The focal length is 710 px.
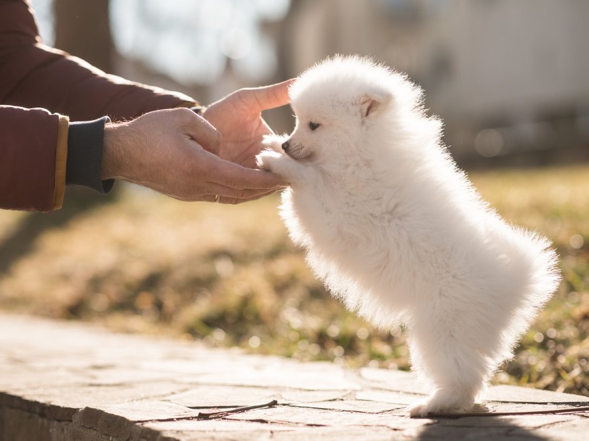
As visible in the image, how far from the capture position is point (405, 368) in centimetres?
469

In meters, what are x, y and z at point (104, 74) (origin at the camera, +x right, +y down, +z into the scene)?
(-1.01, -0.78, 3.75)

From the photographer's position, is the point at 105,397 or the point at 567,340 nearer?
the point at 105,397

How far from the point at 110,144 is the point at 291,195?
2.58ft

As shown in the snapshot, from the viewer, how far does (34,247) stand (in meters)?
10.7

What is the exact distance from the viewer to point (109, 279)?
26.6 feet

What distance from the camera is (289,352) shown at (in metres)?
5.21

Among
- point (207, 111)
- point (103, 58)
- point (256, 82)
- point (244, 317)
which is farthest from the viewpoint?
point (256, 82)

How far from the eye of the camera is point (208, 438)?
2447 mm

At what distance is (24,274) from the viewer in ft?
30.2

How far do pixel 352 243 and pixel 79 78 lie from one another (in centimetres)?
172

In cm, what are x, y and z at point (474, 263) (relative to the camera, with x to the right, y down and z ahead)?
(73, 17, 285)

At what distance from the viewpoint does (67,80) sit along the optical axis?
3.61 m

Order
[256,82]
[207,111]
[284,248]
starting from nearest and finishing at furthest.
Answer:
[207,111] → [284,248] → [256,82]

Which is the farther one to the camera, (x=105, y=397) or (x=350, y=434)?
(x=105, y=397)

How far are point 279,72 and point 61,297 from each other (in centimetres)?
2770

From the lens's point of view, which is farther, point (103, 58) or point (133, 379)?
point (103, 58)

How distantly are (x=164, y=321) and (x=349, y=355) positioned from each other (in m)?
2.31

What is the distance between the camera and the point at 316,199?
9.74 feet

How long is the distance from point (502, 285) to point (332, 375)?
4.53 feet

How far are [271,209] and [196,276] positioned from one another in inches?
133

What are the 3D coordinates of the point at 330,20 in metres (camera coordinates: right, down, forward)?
(1.52, -8.51, 30.05)

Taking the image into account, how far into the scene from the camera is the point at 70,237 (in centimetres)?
1074
